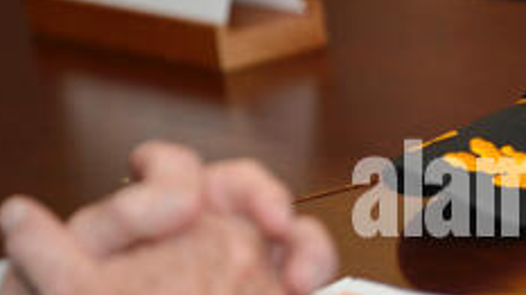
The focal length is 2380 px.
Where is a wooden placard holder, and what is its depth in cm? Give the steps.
Pixel: (179, 32)
Edge pixels: (30, 21), (326, 41)
Span in the image = sqrt((326 - 30)^2 + (41 - 21)^2) = 297 px
True span: about 20.5 cm
Depth = focal length * true span / span in the image = 2380 * 20.5 / 297 = 164.3 cm
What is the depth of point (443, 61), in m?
1.582
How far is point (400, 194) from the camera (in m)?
1.293
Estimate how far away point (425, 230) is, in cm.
124.9
